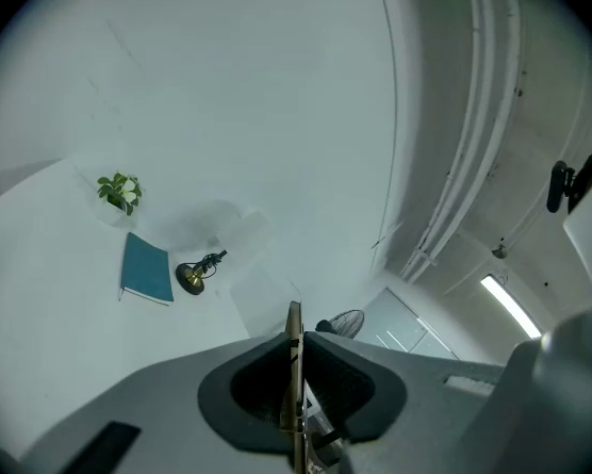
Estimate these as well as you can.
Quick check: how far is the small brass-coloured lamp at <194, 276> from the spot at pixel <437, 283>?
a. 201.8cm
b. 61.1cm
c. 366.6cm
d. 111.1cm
c
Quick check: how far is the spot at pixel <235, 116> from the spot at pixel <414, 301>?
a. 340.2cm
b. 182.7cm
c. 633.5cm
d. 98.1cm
a
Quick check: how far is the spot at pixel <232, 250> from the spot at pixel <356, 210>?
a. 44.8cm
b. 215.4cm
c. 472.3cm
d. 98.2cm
d
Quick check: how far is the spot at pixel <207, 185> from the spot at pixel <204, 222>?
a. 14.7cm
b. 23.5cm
a
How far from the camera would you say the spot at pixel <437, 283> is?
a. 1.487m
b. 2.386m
b
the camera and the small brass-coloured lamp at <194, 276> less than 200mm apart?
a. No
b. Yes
a
